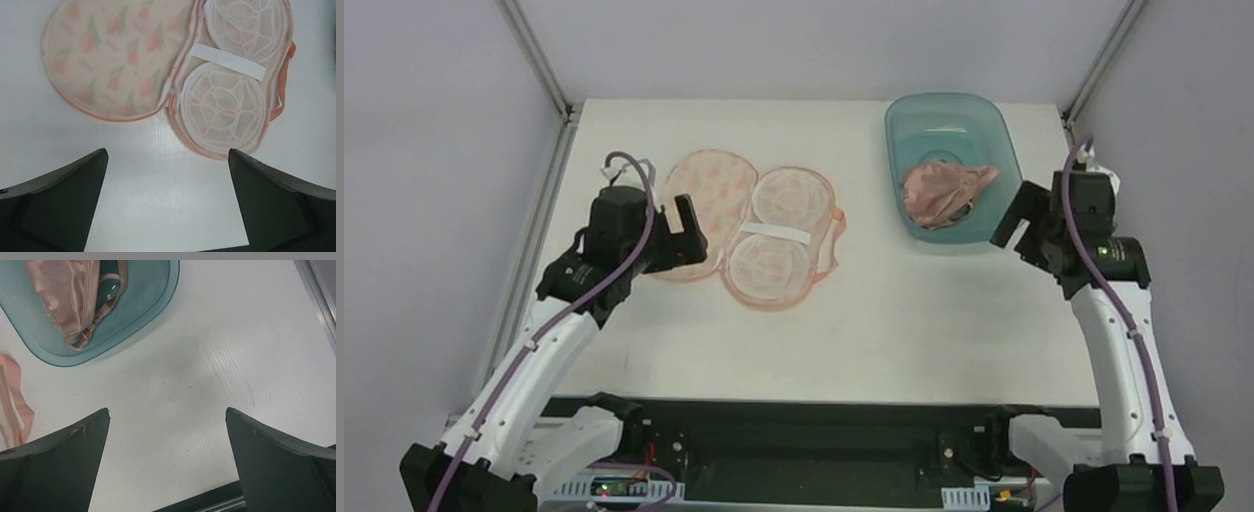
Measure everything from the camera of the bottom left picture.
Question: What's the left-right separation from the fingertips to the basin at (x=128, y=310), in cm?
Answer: Around 6.6 cm left.

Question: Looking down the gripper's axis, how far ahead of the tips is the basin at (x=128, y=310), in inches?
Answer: It's 9.4 in.

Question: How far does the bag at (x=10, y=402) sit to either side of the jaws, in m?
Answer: It's 0.305 m left.

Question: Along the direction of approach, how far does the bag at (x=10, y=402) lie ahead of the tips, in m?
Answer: 0.148 m along the approach axis.

